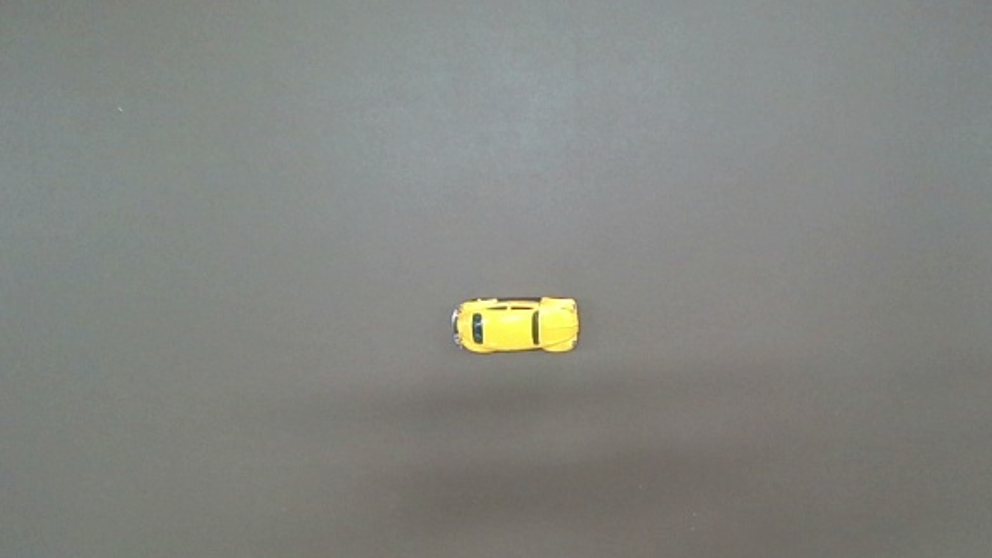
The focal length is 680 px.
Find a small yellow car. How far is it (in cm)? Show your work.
Location: (489, 325)
Endpoints: (452, 325), (577, 325)
Apparent span = 577 - 452 = 125 px
Real span: about 10.9 cm
Depth = focal length * real span / apparent span = 680 * 10.9 / 125 = 59.3 cm
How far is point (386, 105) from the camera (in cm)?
55.7
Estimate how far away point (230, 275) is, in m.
0.58
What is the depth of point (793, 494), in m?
0.65
